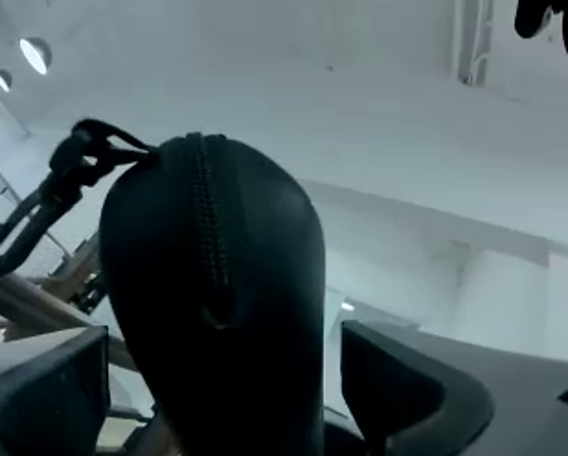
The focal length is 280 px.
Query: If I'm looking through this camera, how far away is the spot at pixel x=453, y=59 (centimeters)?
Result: ~171.8 centimeters
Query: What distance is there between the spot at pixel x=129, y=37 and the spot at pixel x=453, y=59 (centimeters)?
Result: ~343.5 centimeters
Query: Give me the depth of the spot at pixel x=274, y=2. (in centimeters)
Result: ~192.9 centimeters
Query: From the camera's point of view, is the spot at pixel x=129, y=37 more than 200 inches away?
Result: nope
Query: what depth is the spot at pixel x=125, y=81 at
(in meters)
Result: ~3.060 meters
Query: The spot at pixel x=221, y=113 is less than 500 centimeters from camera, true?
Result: yep
